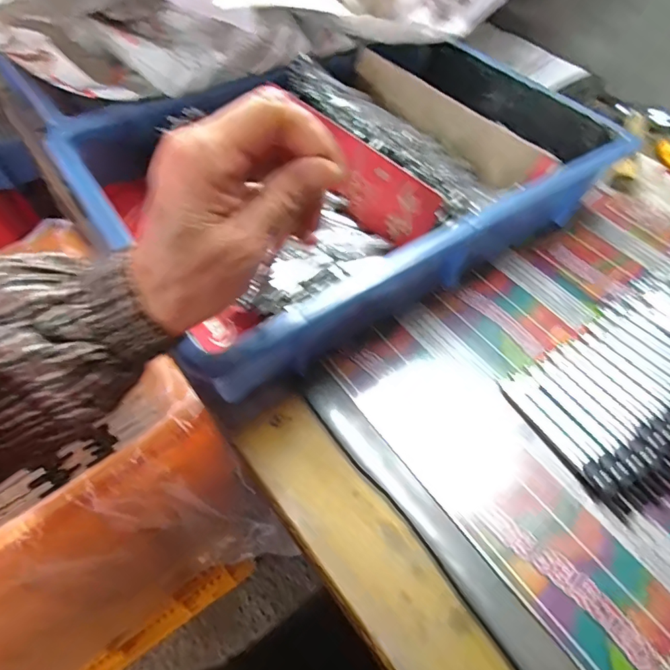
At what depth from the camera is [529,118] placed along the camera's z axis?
0.51 meters

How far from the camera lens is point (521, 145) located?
0.41 m

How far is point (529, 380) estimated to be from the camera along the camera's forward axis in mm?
349

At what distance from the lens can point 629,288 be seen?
40.8 cm

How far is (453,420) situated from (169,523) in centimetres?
35.8

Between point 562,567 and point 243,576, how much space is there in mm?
687

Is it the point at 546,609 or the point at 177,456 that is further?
the point at 177,456

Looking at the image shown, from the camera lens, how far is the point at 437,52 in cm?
55.6

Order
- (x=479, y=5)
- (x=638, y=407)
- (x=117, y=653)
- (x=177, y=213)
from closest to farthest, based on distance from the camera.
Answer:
1. (x=177, y=213)
2. (x=638, y=407)
3. (x=479, y=5)
4. (x=117, y=653)

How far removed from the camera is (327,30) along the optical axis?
19.03 inches

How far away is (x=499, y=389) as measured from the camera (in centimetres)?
35.3

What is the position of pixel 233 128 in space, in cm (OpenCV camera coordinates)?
(-4.0, -8.2, 18.8)

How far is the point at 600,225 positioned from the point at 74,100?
0.55 meters

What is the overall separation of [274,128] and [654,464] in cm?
31.7

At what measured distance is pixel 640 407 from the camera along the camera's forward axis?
13.48 inches

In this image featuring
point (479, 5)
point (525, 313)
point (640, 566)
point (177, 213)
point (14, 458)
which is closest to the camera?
point (177, 213)

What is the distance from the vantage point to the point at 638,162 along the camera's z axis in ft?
1.74

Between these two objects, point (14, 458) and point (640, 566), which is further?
point (640, 566)

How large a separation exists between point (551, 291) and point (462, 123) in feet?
0.58

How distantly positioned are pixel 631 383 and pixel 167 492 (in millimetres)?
420

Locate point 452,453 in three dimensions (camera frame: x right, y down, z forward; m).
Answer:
(0.082, 0.082, 0.331)

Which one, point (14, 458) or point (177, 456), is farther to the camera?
point (177, 456)

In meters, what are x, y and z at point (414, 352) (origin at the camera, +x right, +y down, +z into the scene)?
(0.062, 0.013, 0.372)
